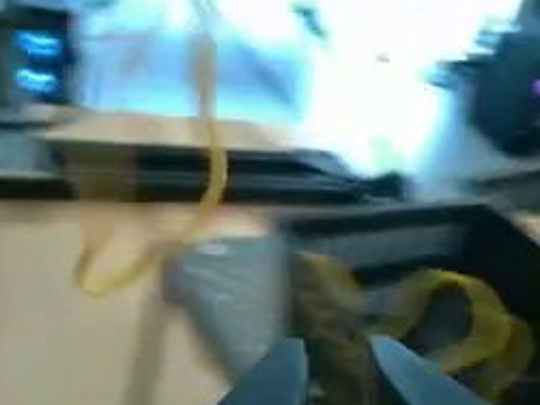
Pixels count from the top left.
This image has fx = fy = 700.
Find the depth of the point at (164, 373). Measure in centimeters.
42.8
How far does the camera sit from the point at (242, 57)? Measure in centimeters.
351.9
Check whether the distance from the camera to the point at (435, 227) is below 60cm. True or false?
True
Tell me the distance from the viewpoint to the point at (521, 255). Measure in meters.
0.279
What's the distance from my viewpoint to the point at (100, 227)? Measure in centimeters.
54.9
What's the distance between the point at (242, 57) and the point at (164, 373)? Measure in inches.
125.9
